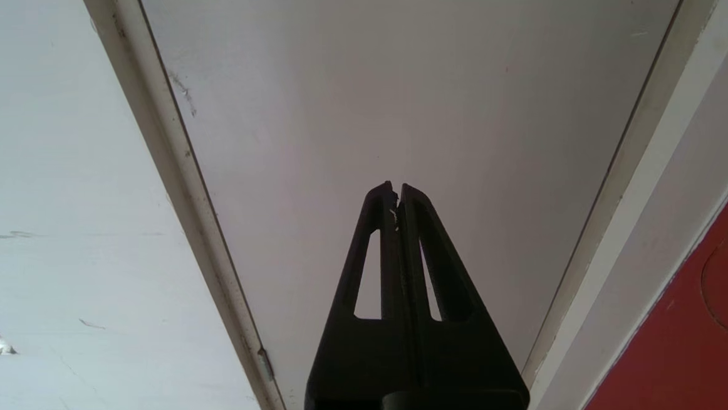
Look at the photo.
Locate a white wall and estimate the distance from the camera (centimetres). <52, 235>, 54.5 centimetres
How far does point <646, 402> lie from the point of view of this shot? (in centimetres) Just the number. 61.3
Point <685, 358> from point <134, 319>, distance? (in centimetres) Just the number. 81.9
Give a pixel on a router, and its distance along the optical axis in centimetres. no router in this image
